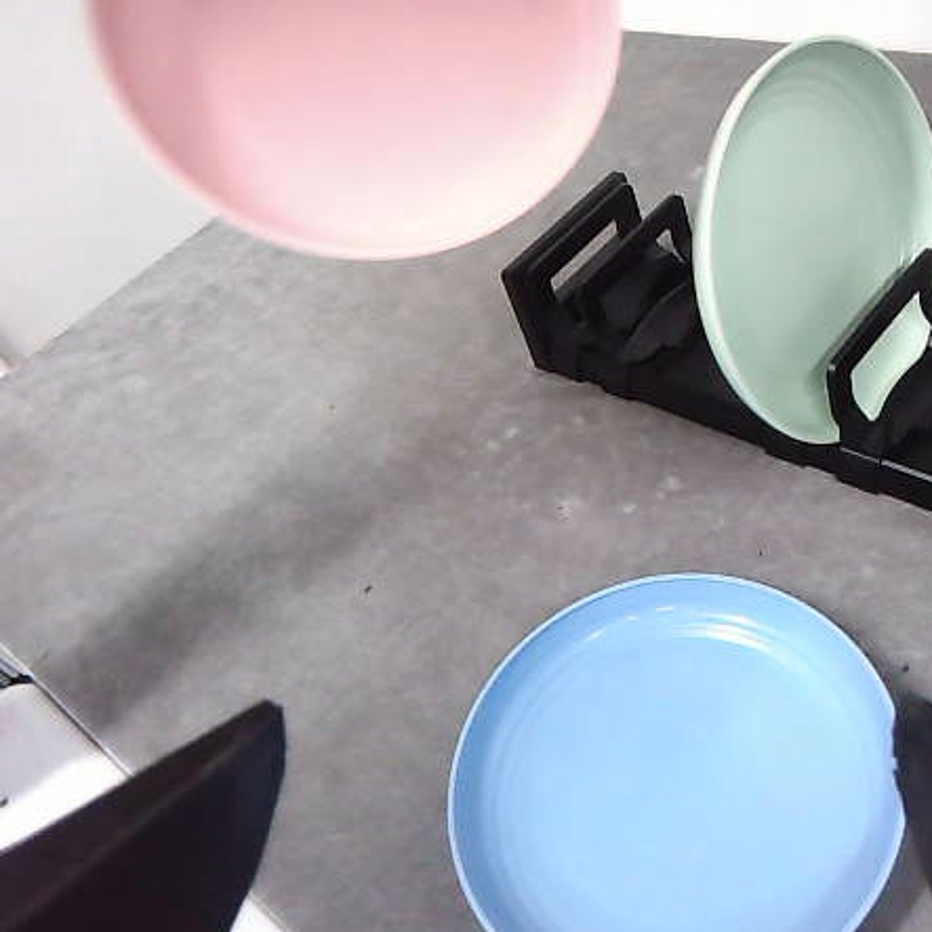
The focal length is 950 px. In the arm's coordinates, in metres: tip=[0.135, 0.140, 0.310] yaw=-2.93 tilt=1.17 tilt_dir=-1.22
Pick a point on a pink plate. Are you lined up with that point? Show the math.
Pink plate: at (352, 106)
Where the gripper would land if lowered straight down: below the image
Gap right in the image ≈ -0.106 m
Gap up in the image ≈ 0.308 m
Image right, in the arm's axes = (cos(yaw), sin(yaw)) = (cos(-2.93), sin(-2.93)) = (-0.978, -0.210)
Image up, in the arm's axes = (-sin(yaw), cos(yaw)) = (0.210, -0.978)
Move = gap right × image right + gap up × image up = -0.106 × (-0.978, -0.210) + 0.308 × (0.210, -0.978) = (0.168, -0.279) m
New position = tip + move = (0.135, 0.140) + (0.168, -0.279) = (0.303, -0.139) m
Length of the move = √(0.168² + (-0.279)²) = 0.326 m
Lined up (within 0.02 m)? 0.326 ≥ 0.02, so no
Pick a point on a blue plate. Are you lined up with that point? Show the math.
Blue plate: at (680, 777)
Where the gripper would land if lowered straight down: below the image
Gap right in the image ≈ -0.045 m
Gap up in the image ≈ 0.146 m
Image right, in the arm's axes = (cos(yaw), sin(yaw)) = (cos(-2.93), sin(-2.93)) = (-0.978, -0.210)
Image up, in the arm's axes = (-sin(yaw), cos(yaw)) = (0.210, -0.978)
Move = gap right × image right + gap up × image up = -0.045 × (-0.978, -0.210) + 0.146 × (0.210, -0.978) = (0.075, -0.133) m
New position = tip + move = (0.135, 0.140) + (0.075, -0.133) = (0.210, 0.007) m
Length of the move = √(0.075² + (-0.133)²) = 0.153 m
Lined up (within 0.02 m)? 0.153 ≥ 0.02, so no
